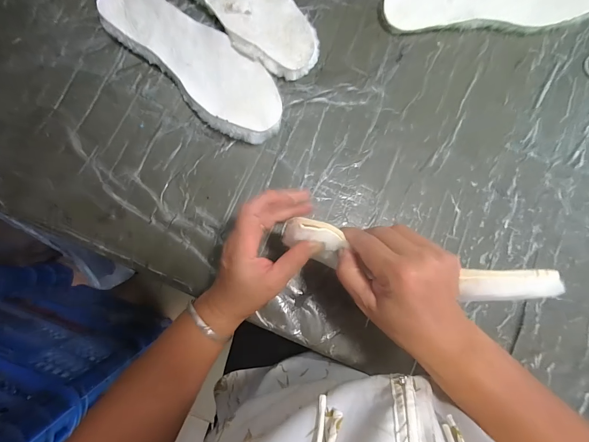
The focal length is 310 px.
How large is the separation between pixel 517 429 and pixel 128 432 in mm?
310

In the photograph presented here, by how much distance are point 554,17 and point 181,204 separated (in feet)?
1.74

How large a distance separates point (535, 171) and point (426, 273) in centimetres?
28.1

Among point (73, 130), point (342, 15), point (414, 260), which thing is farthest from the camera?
point (342, 15)

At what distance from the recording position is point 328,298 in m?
0.36

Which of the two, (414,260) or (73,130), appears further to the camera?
(73,130)

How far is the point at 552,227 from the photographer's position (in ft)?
1.30

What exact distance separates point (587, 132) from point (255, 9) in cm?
44.9

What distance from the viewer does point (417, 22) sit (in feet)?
1.34

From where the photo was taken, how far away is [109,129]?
0.36 meters

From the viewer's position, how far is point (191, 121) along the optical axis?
376mm

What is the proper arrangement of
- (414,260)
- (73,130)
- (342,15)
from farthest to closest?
(342,15) > (73,130) > (414,260)

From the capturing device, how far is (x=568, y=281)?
0.39 meters

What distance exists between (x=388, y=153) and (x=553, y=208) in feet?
0.69

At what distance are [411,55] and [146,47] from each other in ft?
1.12

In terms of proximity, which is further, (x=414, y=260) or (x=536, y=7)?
(x=536, y=7)

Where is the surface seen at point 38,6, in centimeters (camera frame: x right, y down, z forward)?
(-33.8, -28.3, 37.8)

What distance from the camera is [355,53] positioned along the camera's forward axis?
413 mm

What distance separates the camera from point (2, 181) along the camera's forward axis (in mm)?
335

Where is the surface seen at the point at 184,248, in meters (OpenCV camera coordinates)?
(-0.131, 0.032, 0.351)

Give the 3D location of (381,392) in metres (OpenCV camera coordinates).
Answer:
(0.069, 0.140, 0.256)

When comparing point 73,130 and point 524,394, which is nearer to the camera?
point 524,394

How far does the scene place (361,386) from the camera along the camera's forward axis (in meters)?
0.27
